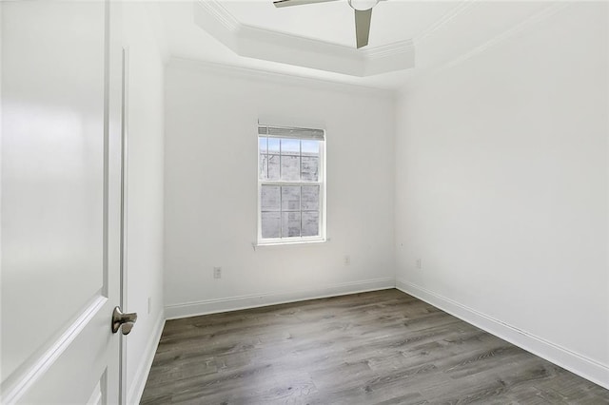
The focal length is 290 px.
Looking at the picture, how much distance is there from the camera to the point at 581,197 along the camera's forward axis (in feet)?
6.66

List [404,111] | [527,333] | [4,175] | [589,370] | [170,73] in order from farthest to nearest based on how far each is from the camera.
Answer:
[404,111] > [170,73] > [527,333] > [589,370] > [4,175]

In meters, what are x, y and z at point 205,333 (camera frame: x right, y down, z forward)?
(-0.90, 1.19, 2.61)

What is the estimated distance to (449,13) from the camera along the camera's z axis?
243 cm

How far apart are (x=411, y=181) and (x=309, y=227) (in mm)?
1410

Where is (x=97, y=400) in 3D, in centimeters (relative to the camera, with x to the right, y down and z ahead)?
(-50, 48, 70)

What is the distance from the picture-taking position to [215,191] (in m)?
3.07

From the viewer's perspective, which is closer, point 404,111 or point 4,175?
point 4,175

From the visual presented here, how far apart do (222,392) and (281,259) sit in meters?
1.61

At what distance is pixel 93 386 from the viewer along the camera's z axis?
2.20 feet

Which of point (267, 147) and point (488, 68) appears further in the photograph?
point (267, 147)

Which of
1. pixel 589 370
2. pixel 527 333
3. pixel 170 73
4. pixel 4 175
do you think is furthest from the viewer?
pixel 170 73

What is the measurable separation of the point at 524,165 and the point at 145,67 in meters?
3.01

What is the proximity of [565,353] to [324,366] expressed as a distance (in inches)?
69.8

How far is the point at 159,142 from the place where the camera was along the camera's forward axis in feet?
8.48

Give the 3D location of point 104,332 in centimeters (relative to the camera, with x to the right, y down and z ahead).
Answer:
(-52, 33, 74)

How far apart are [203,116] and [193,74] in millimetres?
429

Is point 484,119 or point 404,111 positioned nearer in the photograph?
point 484,119

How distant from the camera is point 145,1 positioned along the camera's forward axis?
6.35 feet

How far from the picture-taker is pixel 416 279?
3551 mm

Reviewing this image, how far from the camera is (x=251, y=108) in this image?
320cm

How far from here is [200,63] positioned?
2.95 metres

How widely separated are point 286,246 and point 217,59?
6.94ft
